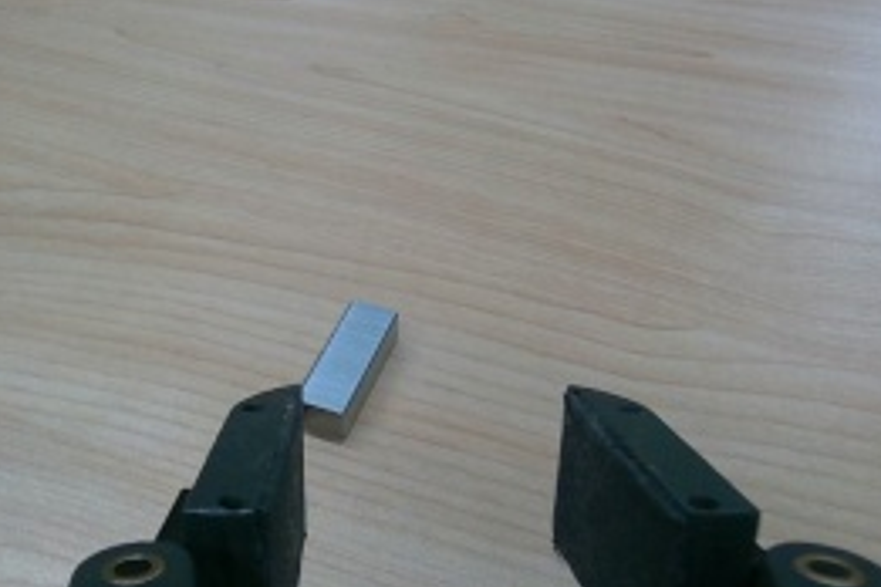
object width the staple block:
1.5 cm
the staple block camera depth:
17.2 cm
